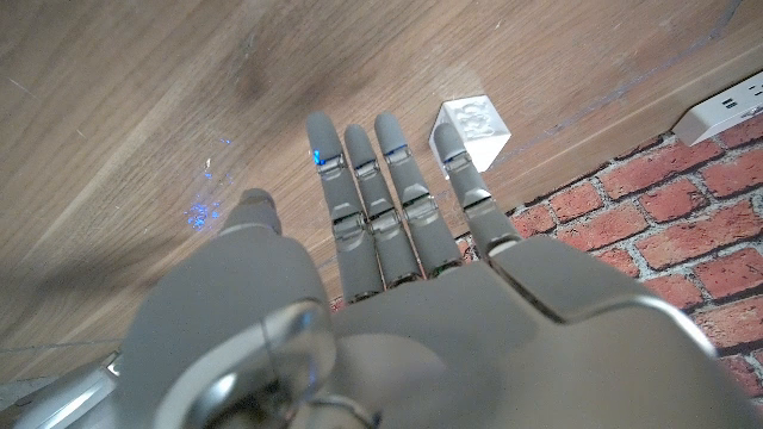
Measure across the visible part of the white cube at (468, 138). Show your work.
Actual size ≈ 7.5 cm
Endpoints: (451, 102), (484, 169)
Size in pixels = sqrt((484 - 451)^2 + (169 - 102)^2) = 75 px
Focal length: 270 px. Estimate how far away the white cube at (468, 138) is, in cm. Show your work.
Depth = focal length * actual size / size in pixels = 270 * 7.5 / 75 = 27.0 cm
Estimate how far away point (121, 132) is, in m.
0.193
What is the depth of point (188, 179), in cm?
24.7
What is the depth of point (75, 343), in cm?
47.1
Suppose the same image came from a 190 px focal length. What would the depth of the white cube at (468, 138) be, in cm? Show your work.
Depth = focal length * actual size / size in pixels = 190 * 7.5 / 75 = 19.0 cm
